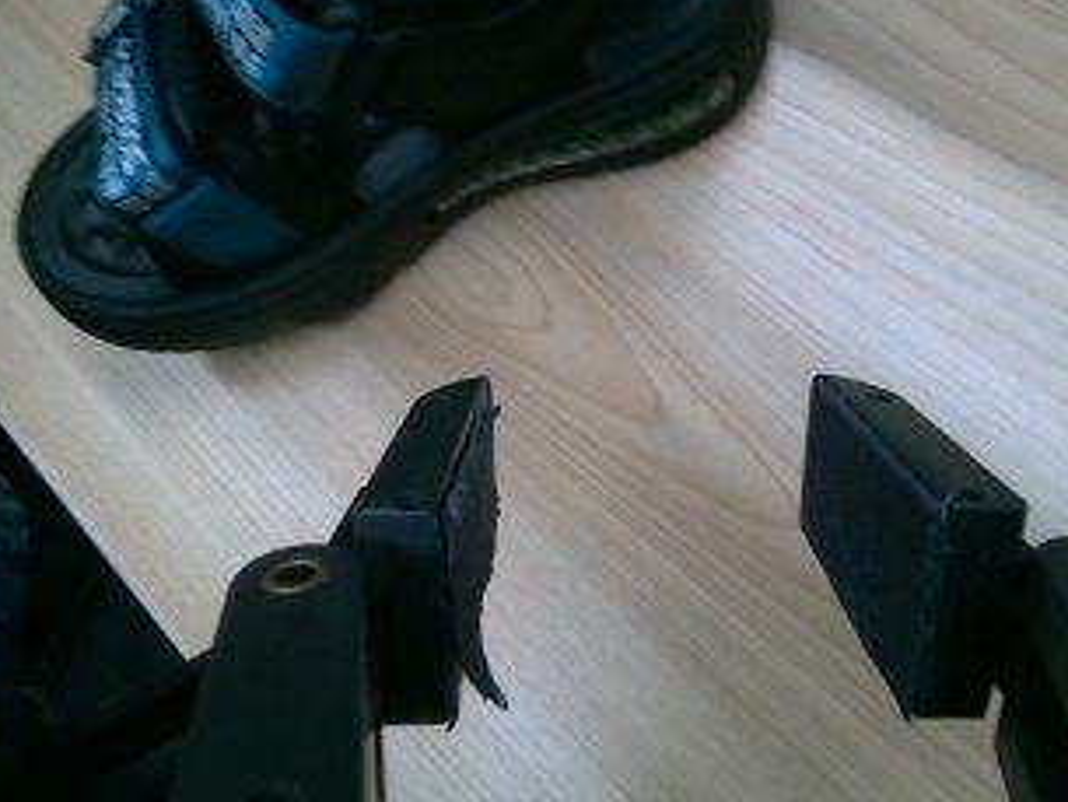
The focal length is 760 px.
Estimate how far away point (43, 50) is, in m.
0.25
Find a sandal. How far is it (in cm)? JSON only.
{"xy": [481, 40], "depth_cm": 14.3}
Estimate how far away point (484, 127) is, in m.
0.18
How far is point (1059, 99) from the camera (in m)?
0.18
